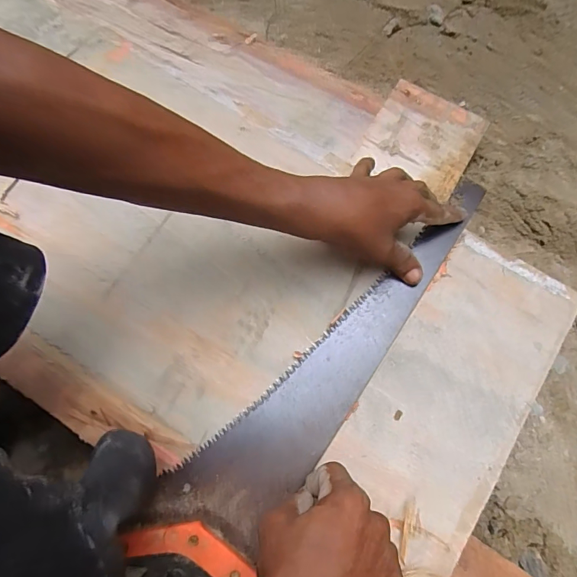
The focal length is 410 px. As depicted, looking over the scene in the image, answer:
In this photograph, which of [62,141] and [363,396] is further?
[363,396]

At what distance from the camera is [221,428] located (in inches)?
12.93

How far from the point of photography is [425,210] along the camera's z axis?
347 mm

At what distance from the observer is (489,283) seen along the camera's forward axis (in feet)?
1.224

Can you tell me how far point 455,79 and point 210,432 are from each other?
2.162 ft

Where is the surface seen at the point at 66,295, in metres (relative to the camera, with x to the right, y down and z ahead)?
(-0.198, 0.010, 0.379)

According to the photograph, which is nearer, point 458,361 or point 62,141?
point 62,141

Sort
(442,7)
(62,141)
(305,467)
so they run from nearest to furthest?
(62,141)
(305,467)
(442,7)

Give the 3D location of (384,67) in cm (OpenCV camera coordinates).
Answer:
(15.7, -34.6, 68.3)

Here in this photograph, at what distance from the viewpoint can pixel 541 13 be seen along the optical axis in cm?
74.1

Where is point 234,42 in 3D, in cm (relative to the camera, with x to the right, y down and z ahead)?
(-7.6, -35.2, 64.3)

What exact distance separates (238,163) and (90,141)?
0.296ft

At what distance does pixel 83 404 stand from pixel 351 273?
0.257 meters

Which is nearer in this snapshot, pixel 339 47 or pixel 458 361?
pixel 458 361

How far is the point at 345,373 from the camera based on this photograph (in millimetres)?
341

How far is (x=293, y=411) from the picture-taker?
330 millimetres

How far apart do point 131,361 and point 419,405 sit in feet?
0.821

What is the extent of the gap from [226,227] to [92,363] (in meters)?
0.171

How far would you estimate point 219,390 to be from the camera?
0.342 metres

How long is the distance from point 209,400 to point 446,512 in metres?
0.214

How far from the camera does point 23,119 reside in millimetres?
201

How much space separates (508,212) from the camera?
0.491 m

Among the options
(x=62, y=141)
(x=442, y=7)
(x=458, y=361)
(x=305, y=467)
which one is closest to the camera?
(x=62, y=141)
